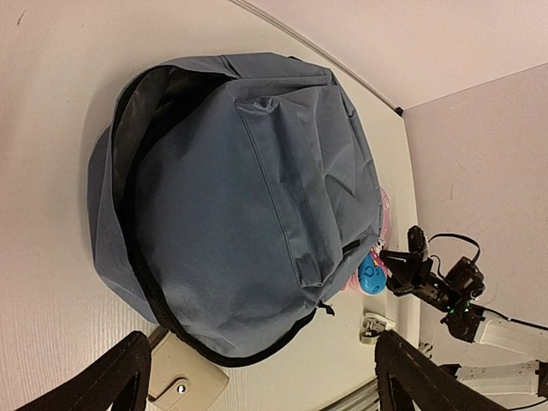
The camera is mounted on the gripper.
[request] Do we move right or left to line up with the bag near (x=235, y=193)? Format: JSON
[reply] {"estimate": "left"}
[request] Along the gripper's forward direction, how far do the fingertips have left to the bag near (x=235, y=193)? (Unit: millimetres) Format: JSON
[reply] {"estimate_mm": 190}
